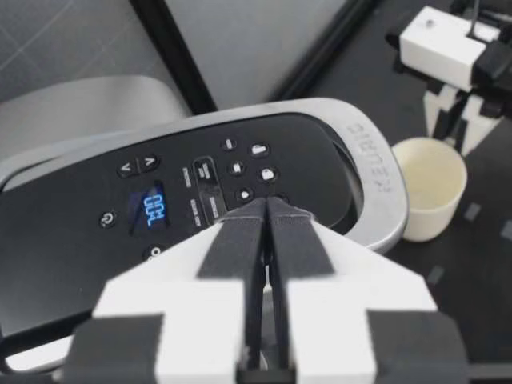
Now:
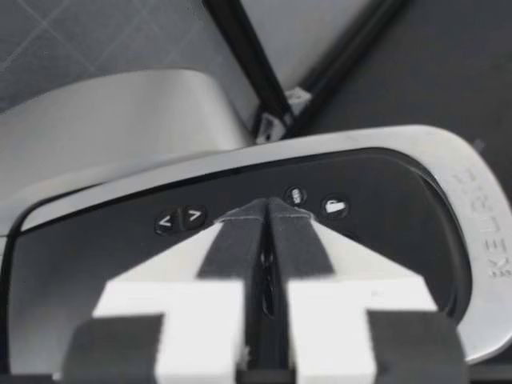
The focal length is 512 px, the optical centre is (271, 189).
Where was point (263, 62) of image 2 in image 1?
[206, 103]
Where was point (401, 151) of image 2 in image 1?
[308, 114]
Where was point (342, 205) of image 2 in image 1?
[264, 148]
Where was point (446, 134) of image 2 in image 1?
[344, 103]
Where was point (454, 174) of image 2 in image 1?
[348, 127]
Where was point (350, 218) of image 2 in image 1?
[272, 156]
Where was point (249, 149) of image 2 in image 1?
[190, 118]
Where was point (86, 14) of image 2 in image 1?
[55, 46]
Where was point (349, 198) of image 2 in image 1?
[270, 143]
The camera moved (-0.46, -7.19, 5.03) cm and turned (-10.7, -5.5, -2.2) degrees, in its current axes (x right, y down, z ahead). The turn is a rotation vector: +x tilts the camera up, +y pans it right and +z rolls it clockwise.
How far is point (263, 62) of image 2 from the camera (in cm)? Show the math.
In image 1: (206, 103)
Lens distortion: small
Corrected for the turn = (206, 103) rotated by (10.7, 5.5, 2.2) degrees = (259, 0)
Parallax in y = 0 - 62 = -62 px
Pixels from centre = 0 - 189 = -189 px
Depth = (focal length * move down - pixels from centre * move ahead) / parallax = (512 * (-7.19) - (-189) * 5.03) / (-62) = (-3681.28 - (-950.67)) / (-62) = -2730.61 / (-62) = 44.0 cm
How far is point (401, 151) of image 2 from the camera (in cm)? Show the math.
In image 1: (308, 114)
Lens distortion: small
Corrected for the turn = (308, 114) rotated by (10.7, 5.5, 2.2) degrees = (366, 13)
Parallax in y = 13 - 151 = -138 px
Pixels from centre = 13 - 189 = -176 px
Depth = (focal length * move down - pixels from centre * move ahead) / parallax = (512 * (-7.19) - (-176) * 5.03) / (-138) = (-3681.28 - (-885.28)) / (-138) = -2796 / (-138) = 20.3 cm
